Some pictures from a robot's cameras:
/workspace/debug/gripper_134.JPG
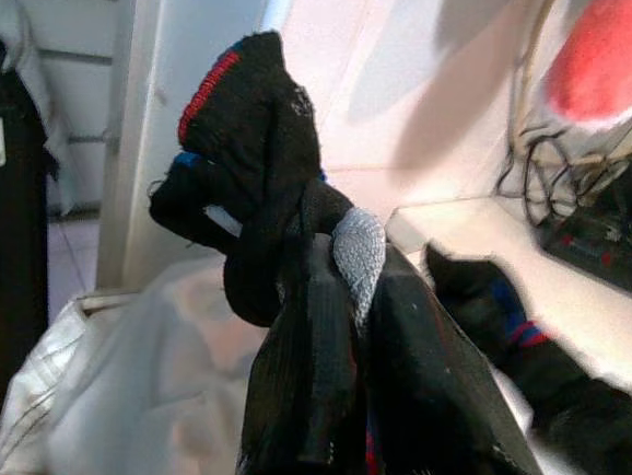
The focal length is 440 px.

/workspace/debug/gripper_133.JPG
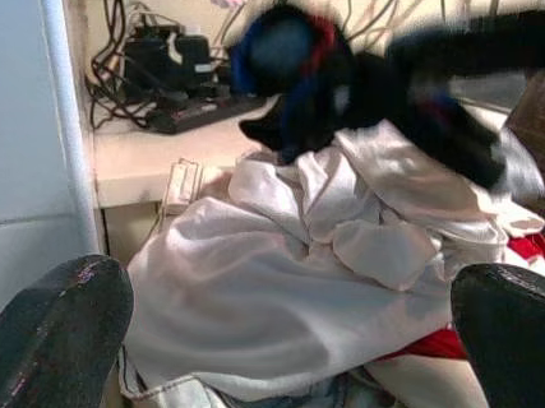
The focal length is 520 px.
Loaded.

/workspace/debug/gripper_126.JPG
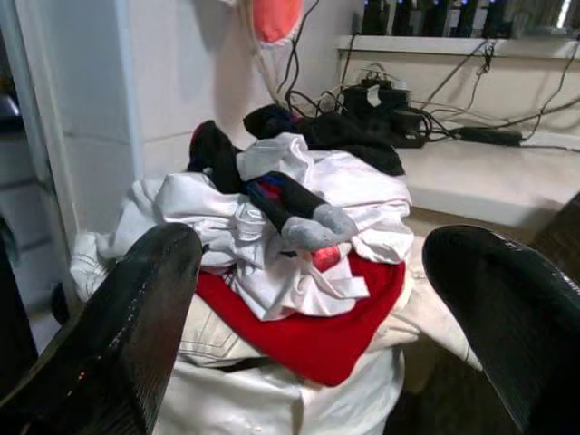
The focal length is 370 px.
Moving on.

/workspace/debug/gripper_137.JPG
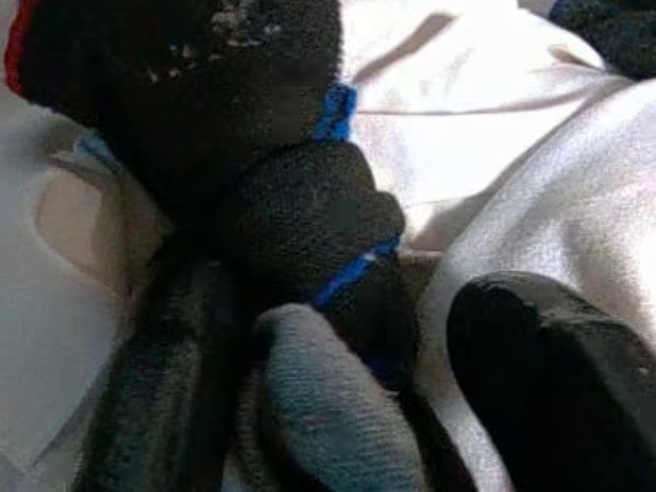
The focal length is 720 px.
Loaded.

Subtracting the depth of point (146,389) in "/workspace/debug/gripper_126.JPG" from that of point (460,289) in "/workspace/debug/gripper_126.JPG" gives 2.0cm.
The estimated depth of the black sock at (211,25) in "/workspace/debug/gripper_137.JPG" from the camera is 9.0cm.
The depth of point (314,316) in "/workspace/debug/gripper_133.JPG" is 28.9cm.
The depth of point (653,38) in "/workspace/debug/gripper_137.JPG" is 13.6cm.
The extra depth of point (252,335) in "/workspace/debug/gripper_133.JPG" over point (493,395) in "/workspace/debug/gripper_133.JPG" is 20.9cm.
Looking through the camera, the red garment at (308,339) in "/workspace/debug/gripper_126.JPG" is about 26.5cm away.
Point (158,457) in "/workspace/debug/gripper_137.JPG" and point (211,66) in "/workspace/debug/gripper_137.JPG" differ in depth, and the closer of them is point (158,457) in "/workspace/debug/gripper_137.JPG".
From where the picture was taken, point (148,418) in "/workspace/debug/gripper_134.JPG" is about 18.2cm away.
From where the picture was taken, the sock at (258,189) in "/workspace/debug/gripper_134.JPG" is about 12.3cm away.
